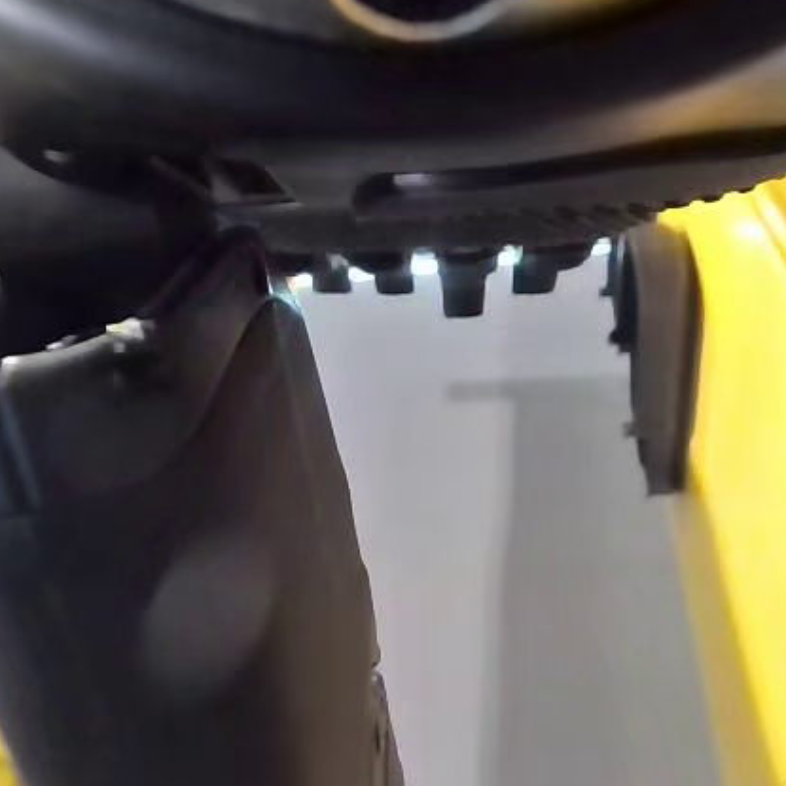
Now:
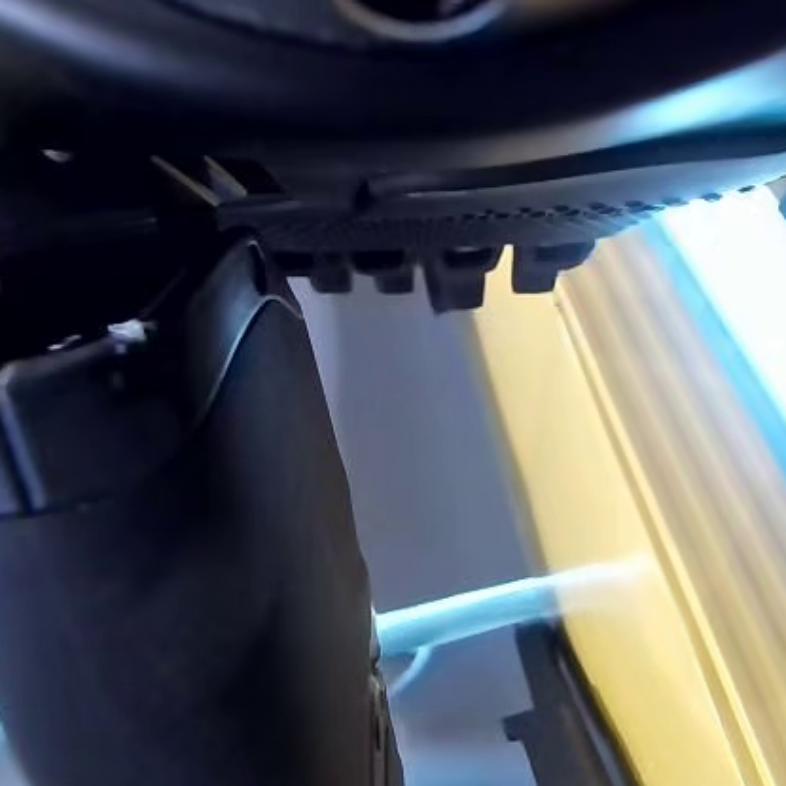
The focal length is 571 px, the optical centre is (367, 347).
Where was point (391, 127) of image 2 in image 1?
on the gripper
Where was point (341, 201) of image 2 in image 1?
on the gripper
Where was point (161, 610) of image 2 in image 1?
on the gripper
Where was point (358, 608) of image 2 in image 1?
on the gripper
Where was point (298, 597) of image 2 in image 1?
on the gripper
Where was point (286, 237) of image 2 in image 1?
on the gripper
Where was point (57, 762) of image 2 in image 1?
on the gripper
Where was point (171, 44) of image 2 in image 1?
on the gripper
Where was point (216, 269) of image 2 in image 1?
on the gripper
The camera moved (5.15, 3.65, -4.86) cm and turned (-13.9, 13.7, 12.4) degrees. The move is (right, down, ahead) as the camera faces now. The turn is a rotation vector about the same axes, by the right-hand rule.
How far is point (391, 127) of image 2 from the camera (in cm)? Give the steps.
In image 1: it moves with the camera, so can't triangulate
Estimated depth ≈ 5.3 cm
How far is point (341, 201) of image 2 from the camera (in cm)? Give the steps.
In image 1: it moves with the camera, so can't triangulate
Estimated depth ≈ 6.8 cm
